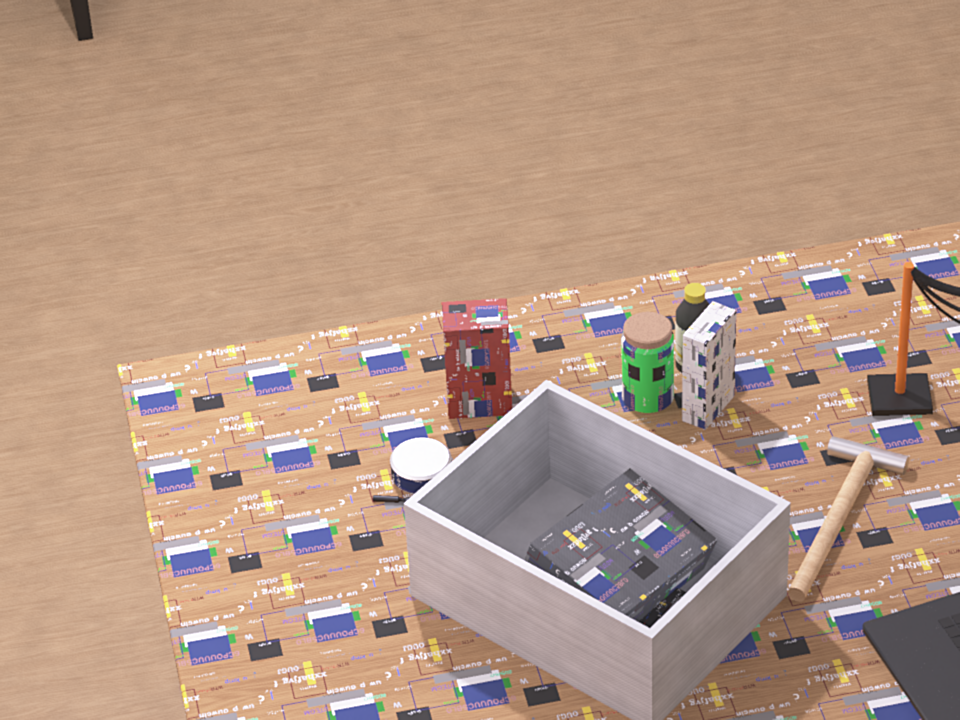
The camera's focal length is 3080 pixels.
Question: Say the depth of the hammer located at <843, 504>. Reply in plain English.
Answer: The depth is 13.7 ft.

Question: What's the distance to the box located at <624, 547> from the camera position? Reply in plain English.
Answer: It's roughly 13.2 ft from the lens.

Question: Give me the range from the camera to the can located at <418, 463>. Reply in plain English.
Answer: The depth is 14.0 ft.

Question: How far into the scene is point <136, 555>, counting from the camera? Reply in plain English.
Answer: Close to 17.3 ft.

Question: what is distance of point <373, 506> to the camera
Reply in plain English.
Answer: Roughly 13.9 ft.

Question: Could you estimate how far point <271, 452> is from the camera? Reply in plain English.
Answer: That's 14.2 ft.

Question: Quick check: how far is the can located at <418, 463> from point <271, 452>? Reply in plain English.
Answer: roughly 0.7 ft

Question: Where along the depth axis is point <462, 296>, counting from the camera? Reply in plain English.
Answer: Estimated at 18.9 ft.

